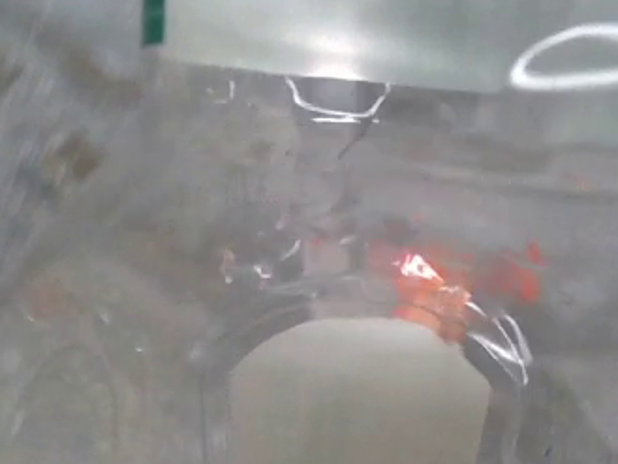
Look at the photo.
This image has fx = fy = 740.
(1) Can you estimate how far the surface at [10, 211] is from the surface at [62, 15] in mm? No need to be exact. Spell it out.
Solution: one hundred nine millimetres
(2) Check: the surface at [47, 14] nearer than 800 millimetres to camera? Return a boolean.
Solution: true
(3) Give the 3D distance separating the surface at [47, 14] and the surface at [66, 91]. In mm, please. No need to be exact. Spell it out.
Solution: forty-three millimetres
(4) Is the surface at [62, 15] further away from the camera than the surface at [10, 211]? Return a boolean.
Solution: true
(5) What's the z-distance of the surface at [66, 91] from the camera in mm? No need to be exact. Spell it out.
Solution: three hundred forty-five millimetres
